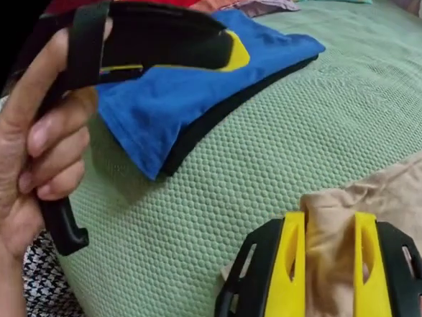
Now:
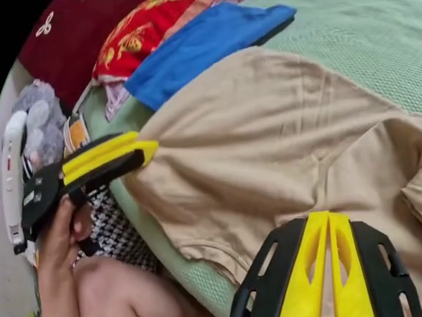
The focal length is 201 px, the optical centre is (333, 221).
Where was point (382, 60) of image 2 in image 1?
[416, 137]
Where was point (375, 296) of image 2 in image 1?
on the gripper
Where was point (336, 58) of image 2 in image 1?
[370, 123]
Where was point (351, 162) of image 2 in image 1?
hidden
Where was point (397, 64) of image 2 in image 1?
out of view
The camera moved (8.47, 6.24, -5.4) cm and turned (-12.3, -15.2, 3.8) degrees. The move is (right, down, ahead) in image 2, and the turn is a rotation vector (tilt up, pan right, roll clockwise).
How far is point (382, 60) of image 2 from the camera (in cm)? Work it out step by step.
In image 1: (416, 137)
Lens distortion: too large to triangulate
Estimated depth ≈ 22.8 cm
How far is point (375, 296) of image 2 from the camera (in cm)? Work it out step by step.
In image 1: it moves with the camera, so can't triangulate
Estimated depth ≈ 7.1 cm
